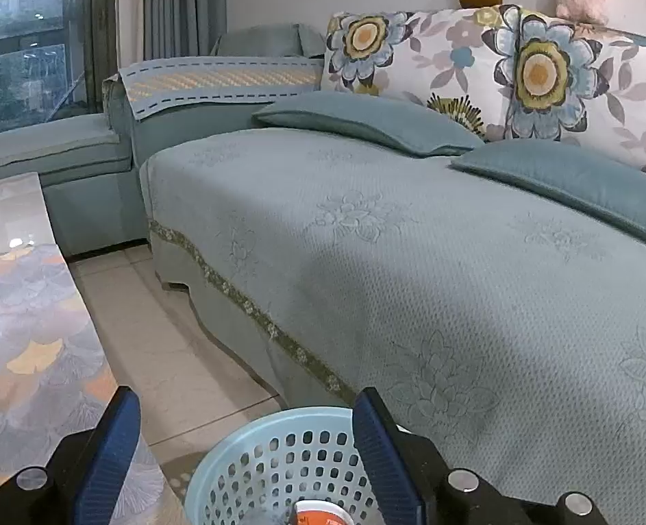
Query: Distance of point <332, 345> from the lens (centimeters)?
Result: ~58.2cm
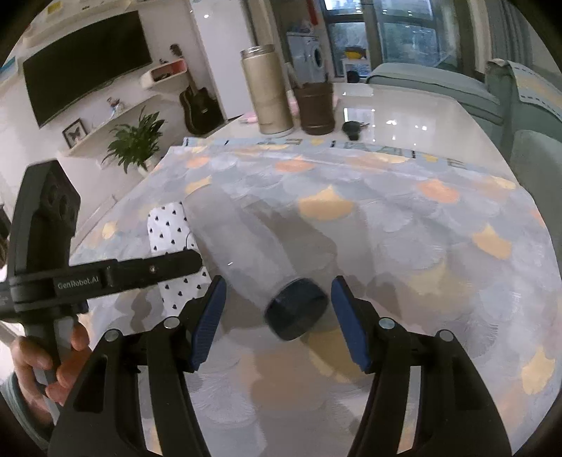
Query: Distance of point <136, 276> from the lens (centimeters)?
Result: ~11.4cm
